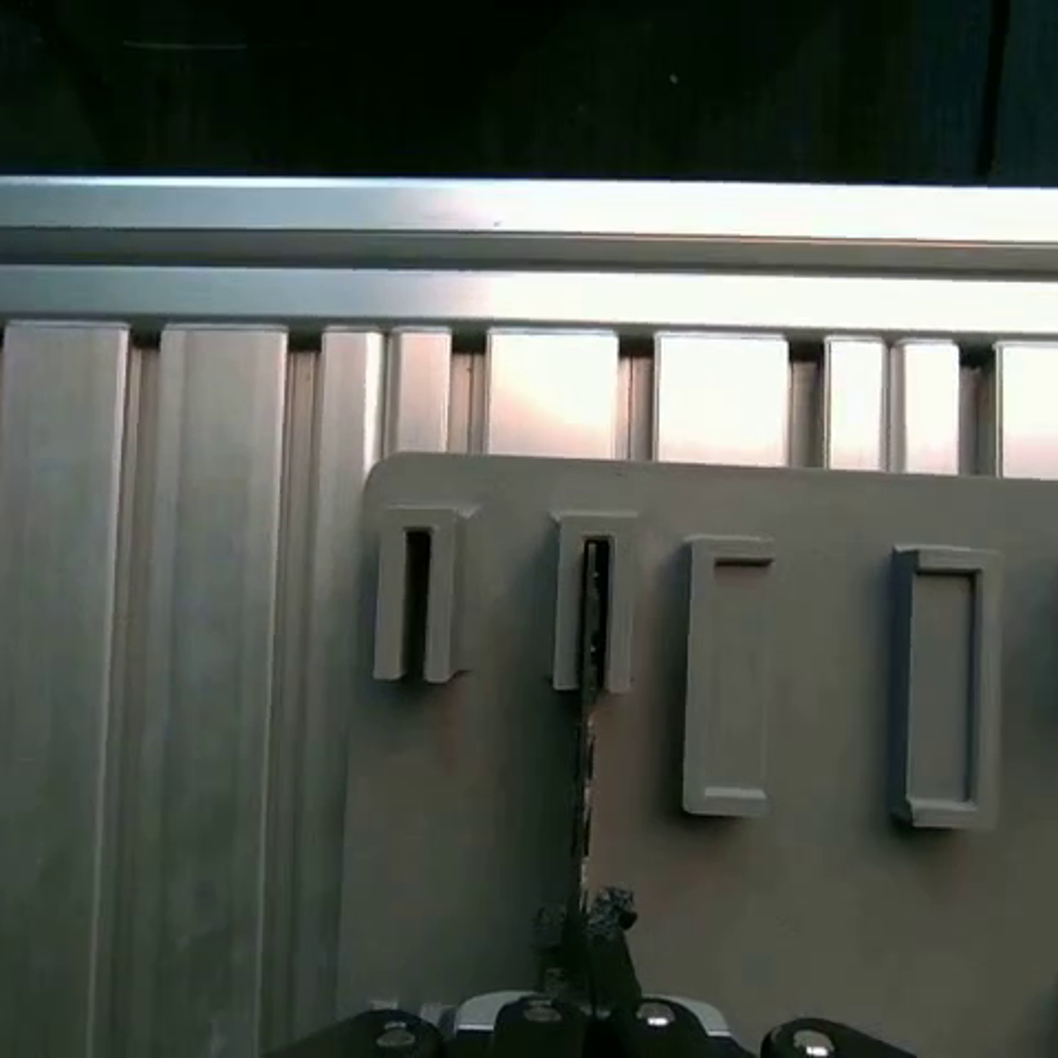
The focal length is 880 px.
Width of the grey holder block located at (946,589) greater than 1 centimeter? Return JSON. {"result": true}
How far away from the viewer does the grey holder plate sit? Measure in centimeters. Return JSON. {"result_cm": 17.8}
What is the depth value of the grey holder block located at (946,589)? Measure in centimeters. Return JSON. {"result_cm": 18.2}
Okay, and how long is the grey holder block located at (946,589)? Measure in centimeters. Return JSON. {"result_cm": 5.6}
